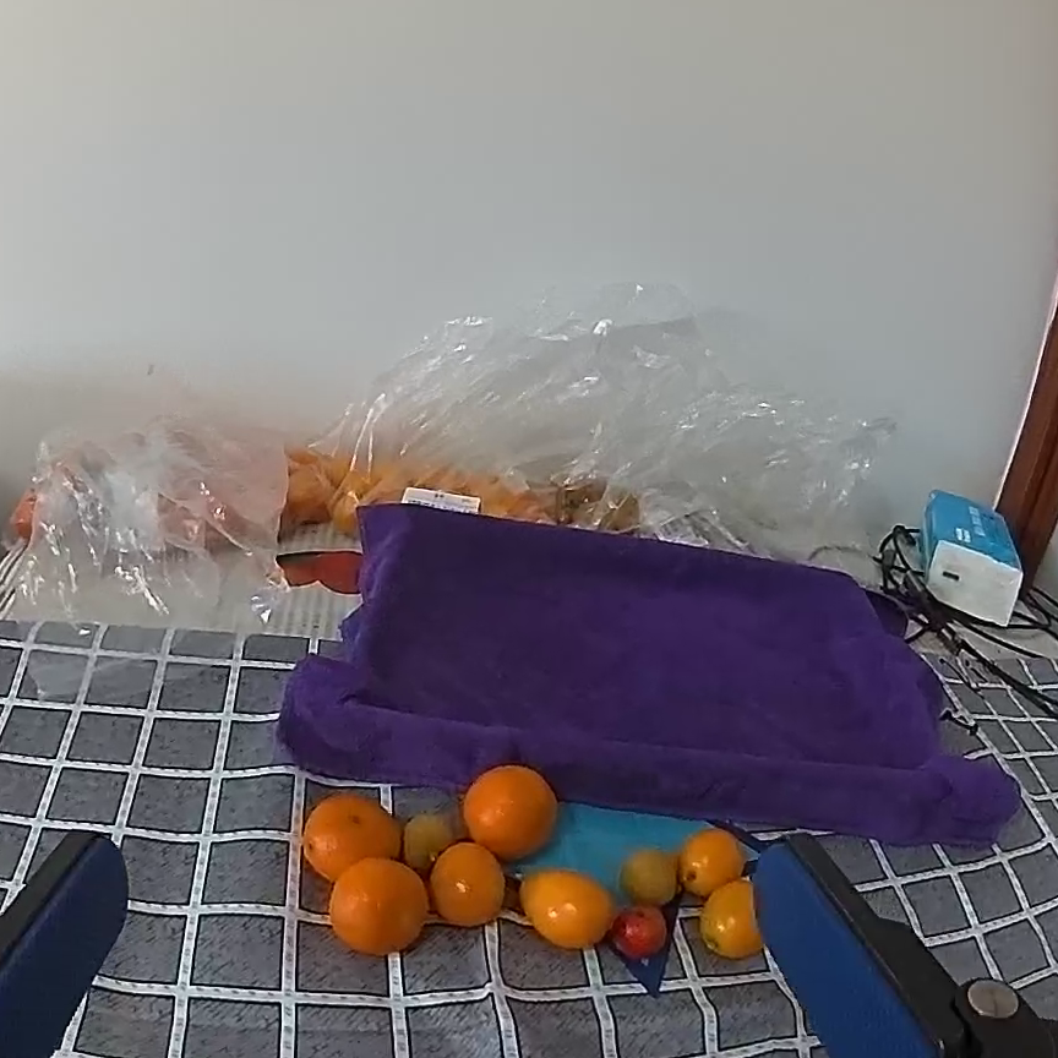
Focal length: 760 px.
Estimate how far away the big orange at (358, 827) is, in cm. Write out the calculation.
Real span ≈ 4.0 cm
Endpoints: (303, 850), (390, 815)
Span in the image = √((390 − 303)² + (850 − 815)²) = 94 px
Distance from the camera = focal length × real span / span in the image = 760 × 4.0 / 94 = 32.3 cm
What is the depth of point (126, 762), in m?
0.354
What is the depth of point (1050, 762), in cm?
39.0
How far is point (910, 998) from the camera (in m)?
0.065
